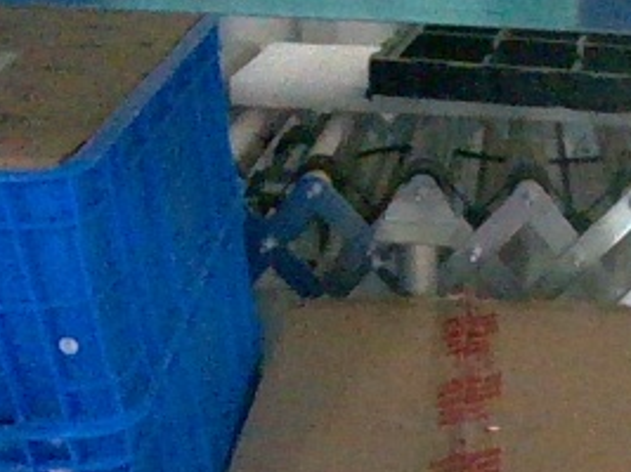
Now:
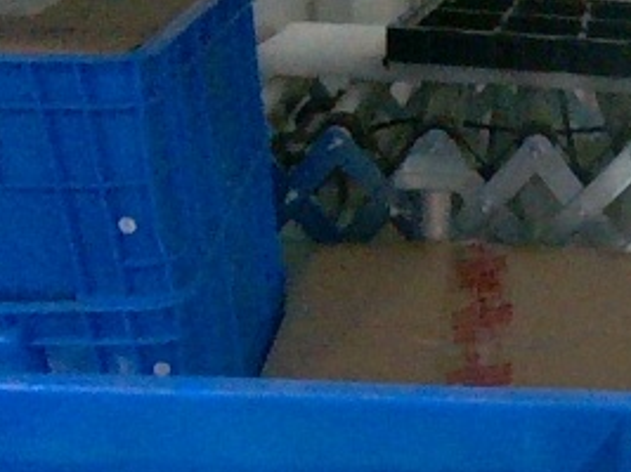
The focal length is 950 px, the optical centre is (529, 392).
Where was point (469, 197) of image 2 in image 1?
[456, 247]
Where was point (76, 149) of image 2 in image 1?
[7, 270]
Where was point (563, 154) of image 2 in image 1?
[558, 201]
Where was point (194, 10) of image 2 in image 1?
[146, 90]
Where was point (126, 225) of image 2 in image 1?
[67, 346]
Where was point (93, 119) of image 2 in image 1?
[24, 238]
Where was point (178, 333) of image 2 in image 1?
[130, 456]
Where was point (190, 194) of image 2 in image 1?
[141, 301]
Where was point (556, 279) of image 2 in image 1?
[548, 341]
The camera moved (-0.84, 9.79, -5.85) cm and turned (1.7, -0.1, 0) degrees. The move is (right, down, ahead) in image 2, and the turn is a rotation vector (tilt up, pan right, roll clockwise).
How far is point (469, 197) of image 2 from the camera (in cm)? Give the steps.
Same point in image 1: (456, 247)
Lens distortion: small
With the camera's turn undone = (456, 247) rotated by (-1.7, 0.1, 0) degrees = (458, 276)
Disparity in y = 276 - 197 = 79 px
Pixels from centre = 276 - 392 = -116 px
Depth = (focal length · move down - pixels from centre · move ahead) / disparity = (950 · 9.79 - (-116) · (-5.85)) / 79 = (9300.5 - 678.6) / 79 = 8621.9 / 79 = 109.1 cm
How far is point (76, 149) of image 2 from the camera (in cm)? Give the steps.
Same point in image 1: (7, 270)
Lens distortion: small
With the camera's turn undone = (7, 270) rotated by (-1.7, 0.1, 0) degrees = (11, 299)
Disparity in y = 299 - 149 = 150 px
Pixels from centre = 299 - 392 = -93 px
Depth = (focal length · move down - pixels from centre · move ahead) / disparity = (950 · 9.79 - (-93) · (-5.85)) / 150 = (9300.5 - 544.05) / 150 = 8756.45 / 150 = 58.4 cm
